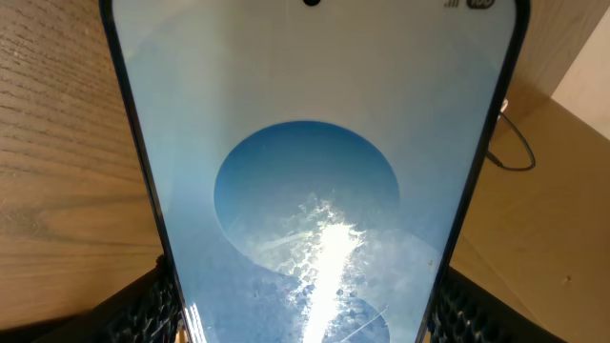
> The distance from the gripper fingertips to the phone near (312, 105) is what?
5.6 cm
